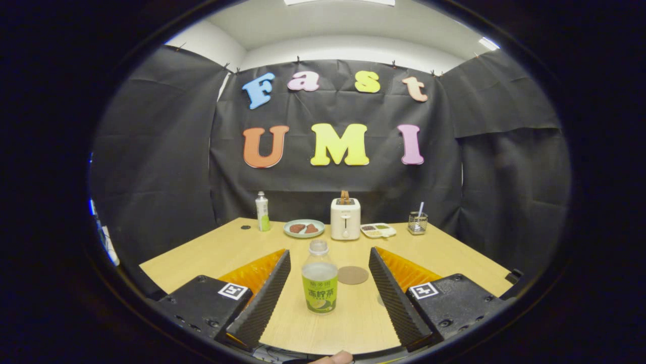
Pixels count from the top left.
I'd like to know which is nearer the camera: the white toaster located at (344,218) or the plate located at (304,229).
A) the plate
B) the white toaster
B)
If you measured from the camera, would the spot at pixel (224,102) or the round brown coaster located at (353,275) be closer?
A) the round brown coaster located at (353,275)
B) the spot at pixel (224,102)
A)
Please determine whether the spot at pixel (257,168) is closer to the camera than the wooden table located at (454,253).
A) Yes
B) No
B)
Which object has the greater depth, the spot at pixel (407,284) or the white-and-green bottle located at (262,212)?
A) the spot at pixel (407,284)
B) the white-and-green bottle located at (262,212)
B)
